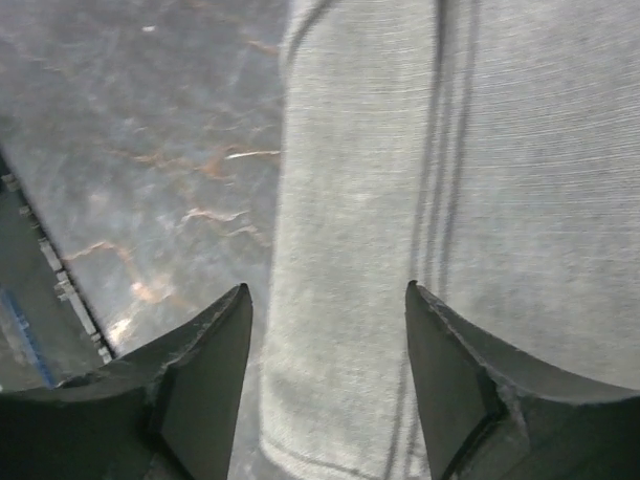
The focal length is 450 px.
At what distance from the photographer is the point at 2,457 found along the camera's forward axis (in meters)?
0.043

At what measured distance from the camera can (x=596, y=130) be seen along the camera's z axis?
0.167 m

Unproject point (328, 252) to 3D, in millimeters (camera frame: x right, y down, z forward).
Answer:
(4, 6, 219)

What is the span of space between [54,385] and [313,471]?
0.214 m

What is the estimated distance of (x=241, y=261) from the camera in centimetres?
24.6

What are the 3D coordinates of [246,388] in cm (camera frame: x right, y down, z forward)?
(-3.9, 8.0, 24.3)

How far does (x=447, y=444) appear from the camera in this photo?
96 millimetres

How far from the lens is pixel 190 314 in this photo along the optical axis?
26.4 cm

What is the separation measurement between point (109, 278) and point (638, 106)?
0.297 m

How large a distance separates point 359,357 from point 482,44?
0.147m

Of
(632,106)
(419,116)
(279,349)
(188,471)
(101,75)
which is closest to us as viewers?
(188,471)

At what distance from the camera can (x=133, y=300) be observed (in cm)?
28.6

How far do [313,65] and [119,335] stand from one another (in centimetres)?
20.6

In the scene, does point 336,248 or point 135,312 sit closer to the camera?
point 336,248

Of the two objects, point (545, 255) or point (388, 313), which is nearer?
point (545, 255)

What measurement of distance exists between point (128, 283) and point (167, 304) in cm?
3.6

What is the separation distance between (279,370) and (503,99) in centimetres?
15.8

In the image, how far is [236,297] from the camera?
130 millimetres

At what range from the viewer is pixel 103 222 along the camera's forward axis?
0.302 meters

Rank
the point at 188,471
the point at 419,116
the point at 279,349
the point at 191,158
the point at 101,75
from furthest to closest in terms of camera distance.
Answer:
1. the point at 101,75
2. the point at 191,158
3. the point at 279,349
4. the point at 419,116
5. the point at 188,471

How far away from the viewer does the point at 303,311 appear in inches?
8.80

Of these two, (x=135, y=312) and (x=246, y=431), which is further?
(x=135, y=312)

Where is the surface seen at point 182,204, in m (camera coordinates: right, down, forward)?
(-0.080, -0.020, 0.268)
